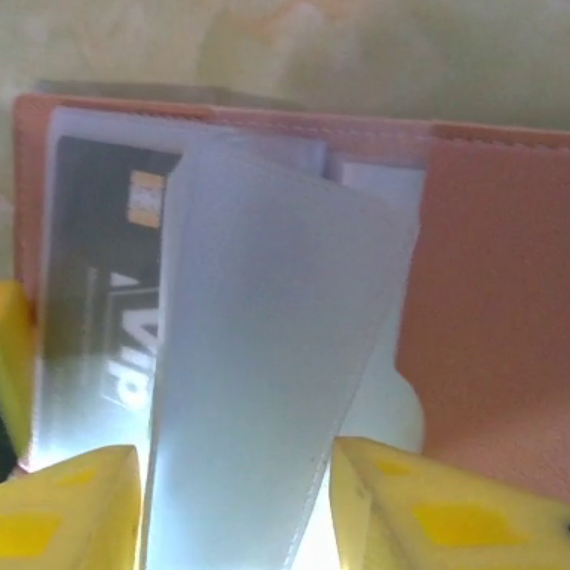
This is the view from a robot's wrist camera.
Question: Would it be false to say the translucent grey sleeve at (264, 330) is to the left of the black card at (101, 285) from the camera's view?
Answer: yes

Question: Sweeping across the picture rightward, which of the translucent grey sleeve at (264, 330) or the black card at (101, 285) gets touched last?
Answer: the translucent grey sleeve

